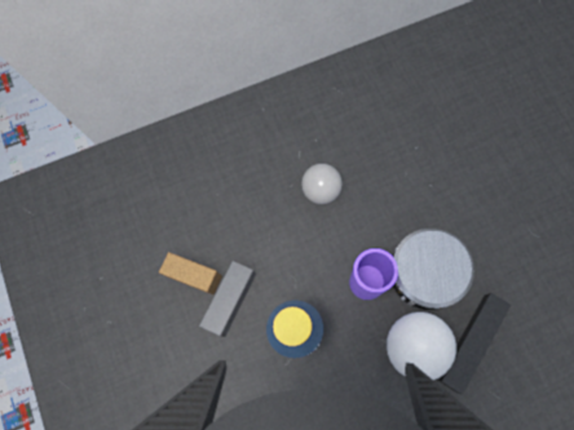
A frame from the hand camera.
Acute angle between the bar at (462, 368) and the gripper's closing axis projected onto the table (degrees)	58 degrees
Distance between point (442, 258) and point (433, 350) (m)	0.101 m
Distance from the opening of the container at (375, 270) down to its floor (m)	0.065 m
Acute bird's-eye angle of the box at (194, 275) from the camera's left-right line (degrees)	22 degrees
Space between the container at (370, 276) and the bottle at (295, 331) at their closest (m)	0.048 m
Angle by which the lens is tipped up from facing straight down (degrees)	18 degrees
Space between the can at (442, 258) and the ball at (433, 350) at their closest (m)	0.007 m
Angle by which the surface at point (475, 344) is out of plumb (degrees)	90 degrees
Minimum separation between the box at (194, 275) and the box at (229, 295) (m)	0.008 m
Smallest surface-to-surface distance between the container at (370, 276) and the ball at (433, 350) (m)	0.031 m
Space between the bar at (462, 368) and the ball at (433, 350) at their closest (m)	0.007 m
